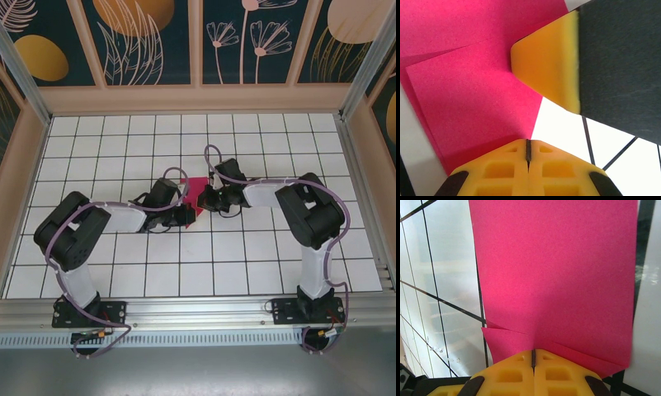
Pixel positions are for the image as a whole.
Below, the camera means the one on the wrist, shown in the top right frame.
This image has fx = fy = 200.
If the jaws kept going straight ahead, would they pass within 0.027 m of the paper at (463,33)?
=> nope
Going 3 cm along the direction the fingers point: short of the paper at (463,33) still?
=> nope
